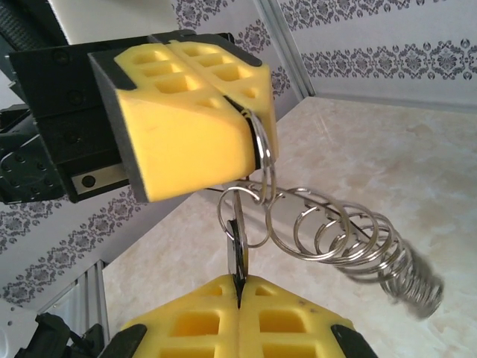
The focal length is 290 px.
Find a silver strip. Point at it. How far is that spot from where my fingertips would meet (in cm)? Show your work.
Where the fingertips would meet: at (240, 292), depth: about 9.3 cm
Silver strip: at (305, 89), depth: about 84.2 cm
Ahead = object depth - fingertip depth = 84.2 - 9.3 = 74.9 cm
Right of the fingertips: about 19.3 cm
Down from the fingertips: about -30.3 cm
Total distance = sqrt(ahead^2 + right^2 + down^2) = sqrt(74.9^2 + 19.3^2 + (-30.3)^2) = 83.1 cm
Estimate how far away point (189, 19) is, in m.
0.668
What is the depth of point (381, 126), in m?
0.567
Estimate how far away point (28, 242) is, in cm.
65.9
